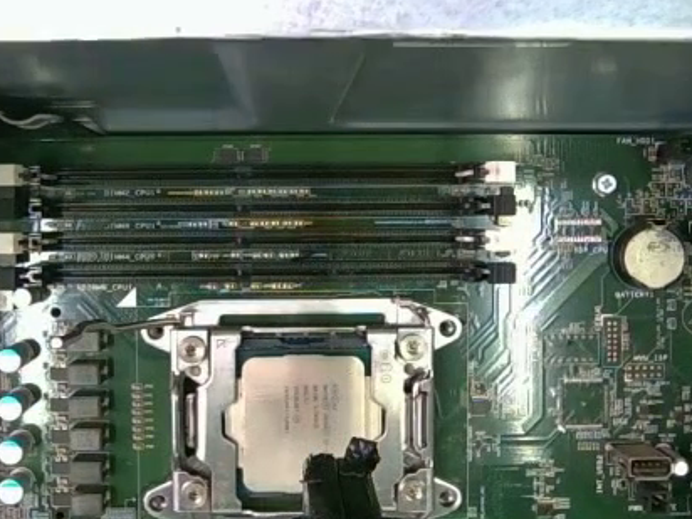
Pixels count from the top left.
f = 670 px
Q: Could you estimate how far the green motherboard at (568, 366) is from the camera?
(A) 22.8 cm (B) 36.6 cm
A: (A)
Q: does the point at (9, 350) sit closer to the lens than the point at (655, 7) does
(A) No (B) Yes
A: (A)
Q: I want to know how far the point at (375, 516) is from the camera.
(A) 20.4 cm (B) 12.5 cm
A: (B)
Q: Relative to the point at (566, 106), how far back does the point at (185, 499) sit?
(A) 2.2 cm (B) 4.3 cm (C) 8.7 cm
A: (B)
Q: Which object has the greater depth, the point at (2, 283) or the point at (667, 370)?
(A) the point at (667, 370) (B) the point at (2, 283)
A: (A)
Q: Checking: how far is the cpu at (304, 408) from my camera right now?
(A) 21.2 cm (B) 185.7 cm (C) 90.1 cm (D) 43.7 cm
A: (A)
